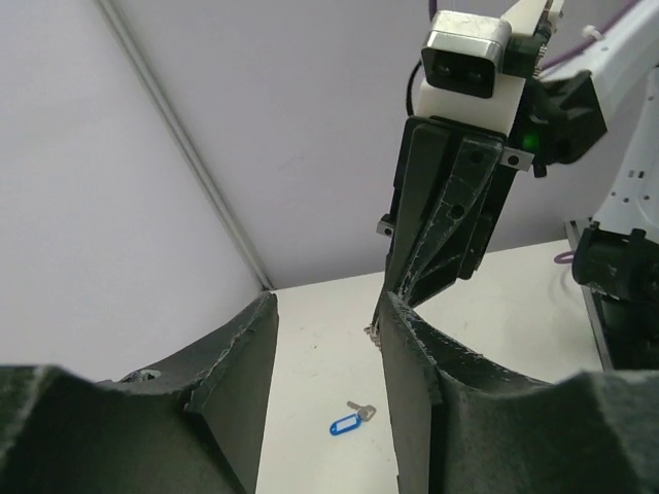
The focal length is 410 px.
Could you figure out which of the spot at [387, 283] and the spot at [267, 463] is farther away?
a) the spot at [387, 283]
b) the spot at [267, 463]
b

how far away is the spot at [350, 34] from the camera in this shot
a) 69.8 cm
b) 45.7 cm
a

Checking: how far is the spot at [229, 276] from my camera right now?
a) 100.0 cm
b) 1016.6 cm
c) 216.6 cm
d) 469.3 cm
a

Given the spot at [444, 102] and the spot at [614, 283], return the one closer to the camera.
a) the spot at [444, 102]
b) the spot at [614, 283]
a

